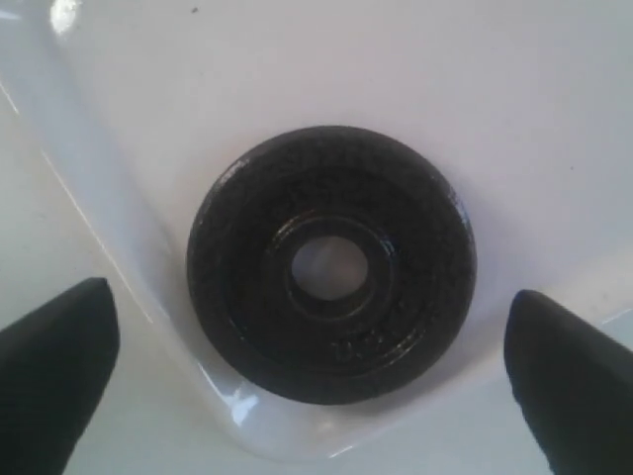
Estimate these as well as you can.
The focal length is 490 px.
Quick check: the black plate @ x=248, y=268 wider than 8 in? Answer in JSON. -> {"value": false}
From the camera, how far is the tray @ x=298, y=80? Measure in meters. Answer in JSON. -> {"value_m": 0.174}
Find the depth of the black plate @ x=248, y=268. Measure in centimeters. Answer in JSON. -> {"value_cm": 16.0}
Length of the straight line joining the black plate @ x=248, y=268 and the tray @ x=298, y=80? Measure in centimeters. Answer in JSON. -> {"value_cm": 6.9}
